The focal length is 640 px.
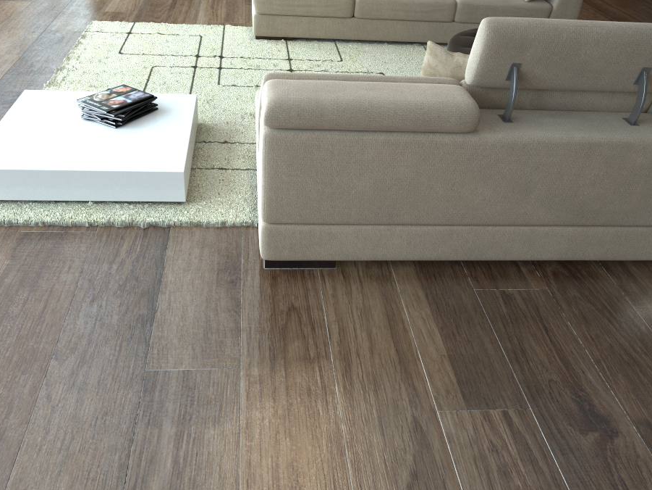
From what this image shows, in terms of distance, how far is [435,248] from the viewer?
2.52 m

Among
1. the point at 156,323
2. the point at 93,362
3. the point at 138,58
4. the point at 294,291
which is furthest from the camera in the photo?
the point at 138,58

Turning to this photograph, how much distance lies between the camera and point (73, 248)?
2538 millimetres

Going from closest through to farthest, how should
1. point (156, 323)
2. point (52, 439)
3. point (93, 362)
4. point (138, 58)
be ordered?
point (52, 439), point (93, 362), point (156, 323), point (138, 58)

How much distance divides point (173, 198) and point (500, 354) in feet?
4.98

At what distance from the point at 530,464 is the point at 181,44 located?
3914 millimetres

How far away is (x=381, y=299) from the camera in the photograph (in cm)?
242

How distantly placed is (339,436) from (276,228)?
0.84 meters

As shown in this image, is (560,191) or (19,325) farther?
(560,191)

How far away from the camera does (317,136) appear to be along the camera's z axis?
2.21 metres

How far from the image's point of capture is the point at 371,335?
224 cm

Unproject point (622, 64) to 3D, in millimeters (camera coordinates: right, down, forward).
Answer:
(1087, -661, 2363)

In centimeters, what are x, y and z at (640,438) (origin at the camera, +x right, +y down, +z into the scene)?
(95, 58, 195)

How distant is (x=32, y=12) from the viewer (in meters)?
5.19

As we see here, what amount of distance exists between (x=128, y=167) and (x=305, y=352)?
1196 mm

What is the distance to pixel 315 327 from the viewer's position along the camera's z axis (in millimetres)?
2256

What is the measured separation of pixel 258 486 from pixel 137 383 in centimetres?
53

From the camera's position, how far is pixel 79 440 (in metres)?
1.79

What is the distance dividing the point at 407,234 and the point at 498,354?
0.57 m

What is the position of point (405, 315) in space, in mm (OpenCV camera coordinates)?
(290, 257, 2347)

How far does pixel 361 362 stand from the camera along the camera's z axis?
213 centimetres

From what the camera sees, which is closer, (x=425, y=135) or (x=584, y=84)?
(x=425, y=135)

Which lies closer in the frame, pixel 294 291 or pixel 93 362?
pixel 93 362
